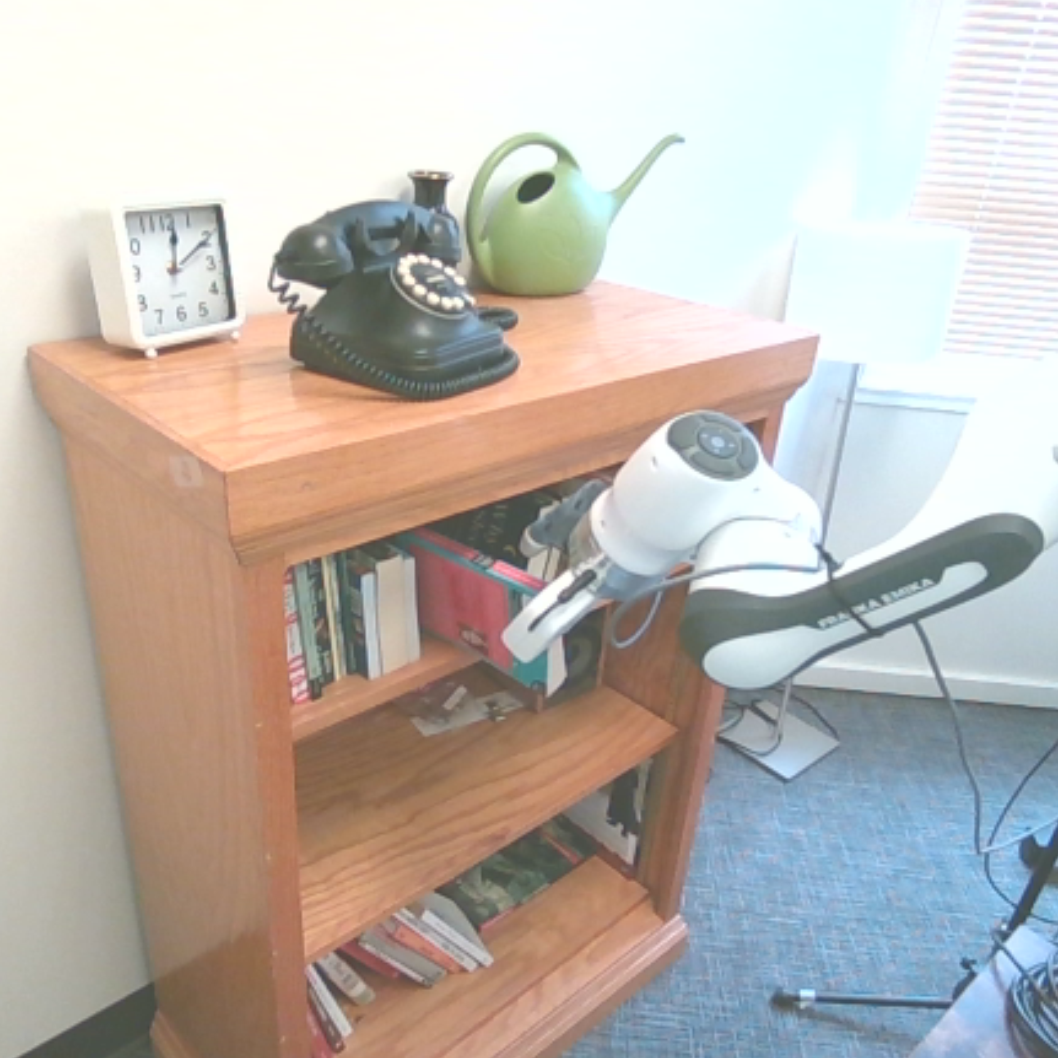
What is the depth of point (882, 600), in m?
0.675
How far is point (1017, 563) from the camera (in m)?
0.637
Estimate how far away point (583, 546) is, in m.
0.850
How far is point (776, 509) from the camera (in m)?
0.767
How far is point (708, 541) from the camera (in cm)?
79.5
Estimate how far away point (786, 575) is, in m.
0.743
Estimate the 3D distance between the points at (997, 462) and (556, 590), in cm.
35.0
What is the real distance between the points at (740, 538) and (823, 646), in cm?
10.5
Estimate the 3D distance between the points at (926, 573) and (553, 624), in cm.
29.9
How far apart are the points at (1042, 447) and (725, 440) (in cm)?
20.9
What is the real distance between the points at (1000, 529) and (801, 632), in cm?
14.6
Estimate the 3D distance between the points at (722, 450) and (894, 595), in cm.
16.1
